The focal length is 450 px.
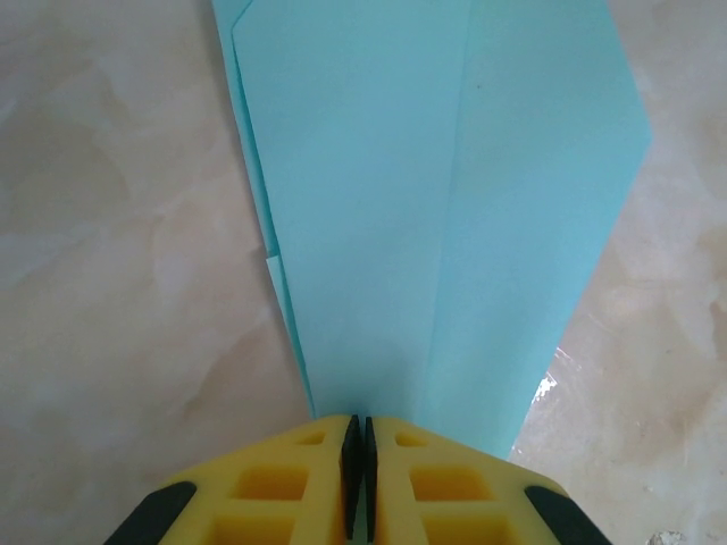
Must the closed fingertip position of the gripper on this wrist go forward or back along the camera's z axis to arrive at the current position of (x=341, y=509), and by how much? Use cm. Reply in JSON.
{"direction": "back", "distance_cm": 2.3}

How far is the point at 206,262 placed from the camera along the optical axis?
0.091 m

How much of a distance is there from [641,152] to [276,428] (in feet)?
0.366

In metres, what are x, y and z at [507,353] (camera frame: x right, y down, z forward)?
(0.035, 0.018, 0.102)

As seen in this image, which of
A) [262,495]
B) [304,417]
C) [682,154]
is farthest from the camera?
[682,154]

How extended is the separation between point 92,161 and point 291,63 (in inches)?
1.81

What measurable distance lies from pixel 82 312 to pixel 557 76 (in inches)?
4.70

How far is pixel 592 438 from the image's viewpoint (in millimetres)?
105

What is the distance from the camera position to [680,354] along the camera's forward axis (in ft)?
0.367

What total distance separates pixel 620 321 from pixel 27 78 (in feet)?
0.461

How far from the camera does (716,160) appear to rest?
118mm

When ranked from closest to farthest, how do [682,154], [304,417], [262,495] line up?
1. [262,495]
2. [304,417]
3. [682,154]

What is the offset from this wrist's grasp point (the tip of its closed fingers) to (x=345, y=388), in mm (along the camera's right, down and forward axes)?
(-3, -10, 1)

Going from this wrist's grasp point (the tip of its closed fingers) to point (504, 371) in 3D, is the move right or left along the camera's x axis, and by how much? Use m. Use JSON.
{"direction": "right", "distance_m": 0.033}

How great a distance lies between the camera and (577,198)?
0.109 m

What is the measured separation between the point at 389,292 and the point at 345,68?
0.051 meters

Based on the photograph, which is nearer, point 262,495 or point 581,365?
point 262,495

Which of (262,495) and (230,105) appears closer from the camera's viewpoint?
(262,495)

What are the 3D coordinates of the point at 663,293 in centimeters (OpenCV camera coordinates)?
(7.8, 0.4, 11.2)

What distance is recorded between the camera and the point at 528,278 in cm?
10.5

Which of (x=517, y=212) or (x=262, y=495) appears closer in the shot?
(x=262, y=495)

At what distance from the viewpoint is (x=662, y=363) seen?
11.1cm

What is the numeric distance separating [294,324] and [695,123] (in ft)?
0.385

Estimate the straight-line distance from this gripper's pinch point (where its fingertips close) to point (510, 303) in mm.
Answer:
46

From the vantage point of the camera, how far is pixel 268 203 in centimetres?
9.4

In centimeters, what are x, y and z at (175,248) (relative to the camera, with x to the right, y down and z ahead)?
(-3.6, -0.6, 9.0)

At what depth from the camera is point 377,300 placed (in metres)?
0.097
